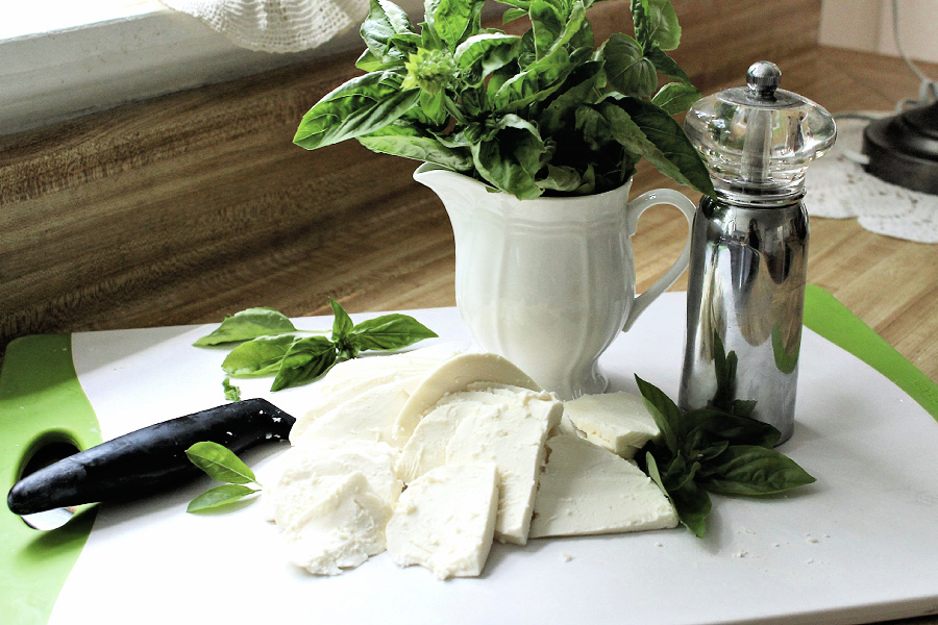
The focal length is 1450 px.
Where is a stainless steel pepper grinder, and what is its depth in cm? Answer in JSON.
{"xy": [750, 249], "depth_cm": 59.0}
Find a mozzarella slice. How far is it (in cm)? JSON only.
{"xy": [509, 449], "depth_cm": 57.2}
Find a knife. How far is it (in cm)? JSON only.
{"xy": [146, 457], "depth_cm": 59.4}
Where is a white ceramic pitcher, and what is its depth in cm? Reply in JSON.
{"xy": [549, 274], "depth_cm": 62.1}
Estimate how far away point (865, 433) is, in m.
0.64
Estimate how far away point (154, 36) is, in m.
0.77
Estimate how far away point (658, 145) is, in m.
0.59
